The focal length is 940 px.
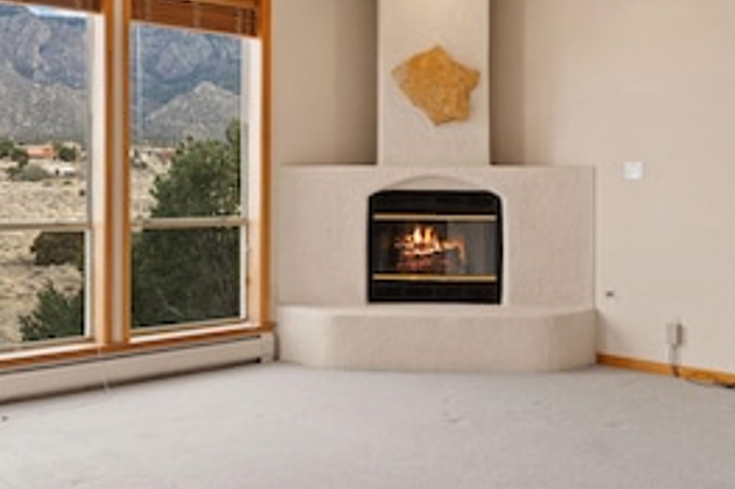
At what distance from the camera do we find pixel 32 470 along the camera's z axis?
3.83 meters

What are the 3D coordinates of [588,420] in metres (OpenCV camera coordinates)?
(1.09, 0.88, 4.86)

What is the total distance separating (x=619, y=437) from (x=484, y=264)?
7.55ft

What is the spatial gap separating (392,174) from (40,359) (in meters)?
2.65

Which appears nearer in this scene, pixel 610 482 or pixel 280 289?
pixel 610 482

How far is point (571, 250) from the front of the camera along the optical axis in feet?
21.3

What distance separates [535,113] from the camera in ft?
22.2

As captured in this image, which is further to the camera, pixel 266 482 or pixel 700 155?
pixel 700 155

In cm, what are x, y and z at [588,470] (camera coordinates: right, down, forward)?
(90, 93, 400)

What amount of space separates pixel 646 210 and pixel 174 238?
306 cm

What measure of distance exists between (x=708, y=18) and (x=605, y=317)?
202 centimetres

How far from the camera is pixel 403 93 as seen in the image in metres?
6.57

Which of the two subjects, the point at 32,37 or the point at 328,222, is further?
the point at 328,222

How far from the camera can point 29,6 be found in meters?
5.20

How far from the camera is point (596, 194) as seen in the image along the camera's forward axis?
645 centimetres

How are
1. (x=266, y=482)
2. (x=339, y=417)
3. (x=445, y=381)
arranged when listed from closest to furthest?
(x=266, y=482)
(x=339, y=417)
(x=445, y=381)

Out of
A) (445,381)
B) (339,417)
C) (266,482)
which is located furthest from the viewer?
(445,381)

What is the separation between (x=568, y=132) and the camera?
6582 mm

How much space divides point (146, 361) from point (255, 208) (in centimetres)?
134

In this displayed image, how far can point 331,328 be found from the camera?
6.15m

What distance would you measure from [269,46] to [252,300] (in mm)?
1751

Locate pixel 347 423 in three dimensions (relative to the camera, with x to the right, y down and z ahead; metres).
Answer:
(-0.11, 0.88, 4.72)

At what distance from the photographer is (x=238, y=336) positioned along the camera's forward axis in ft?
20.4
